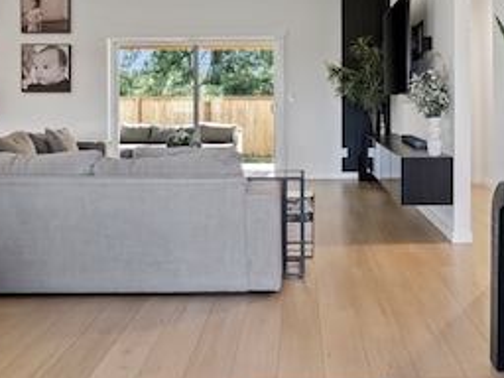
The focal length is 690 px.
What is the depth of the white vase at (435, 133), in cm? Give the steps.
Opposite edges: (434, 117), (434, 155)
Actual span ≈ 29.3 cm
Span in the image = 155 − 117 = 38 px
Depth = focal length × actual span ÷ span in the image = 690 × 29.3 ÷ 38 = 532.0 cm
